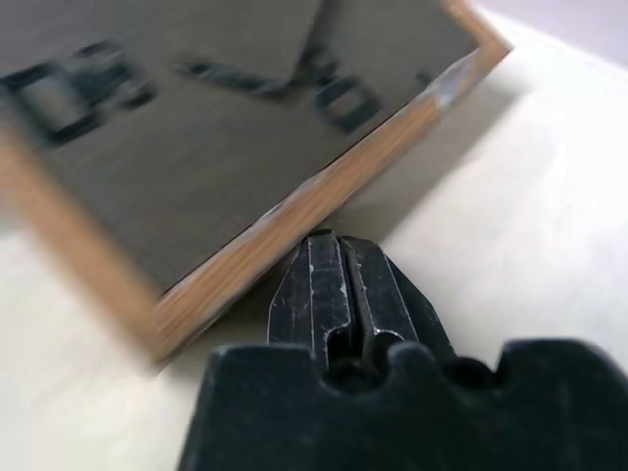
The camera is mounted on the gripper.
closer: point (x=189, y=144) or point (x=499, y=40): Point (x=189, y=144).
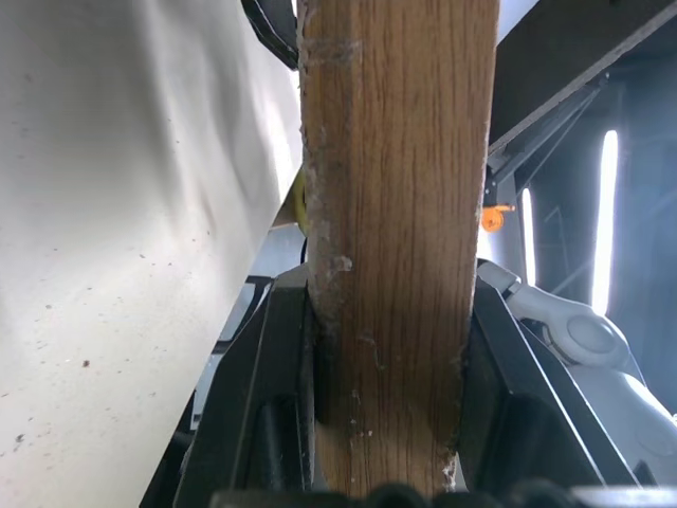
closer: point (x=126, y=365) or point (x=555, y=405): Point (x=555, y=405).
